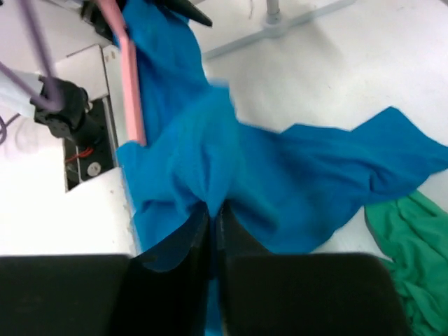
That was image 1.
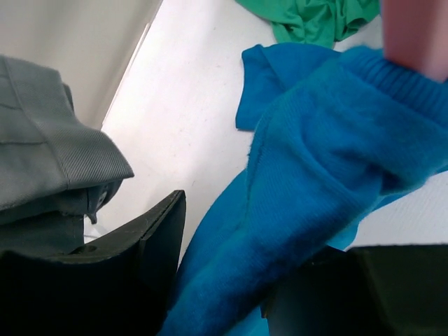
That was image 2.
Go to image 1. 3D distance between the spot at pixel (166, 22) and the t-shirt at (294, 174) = 27.7 cm
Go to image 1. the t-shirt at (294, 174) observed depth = 43.6 cm
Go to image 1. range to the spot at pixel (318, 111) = 49.5 cm
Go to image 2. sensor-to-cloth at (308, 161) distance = 9.7 cm
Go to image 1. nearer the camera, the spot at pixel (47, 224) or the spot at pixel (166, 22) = the spot at pixel (166, 22)
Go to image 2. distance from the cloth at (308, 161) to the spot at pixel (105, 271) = 7.3 cm
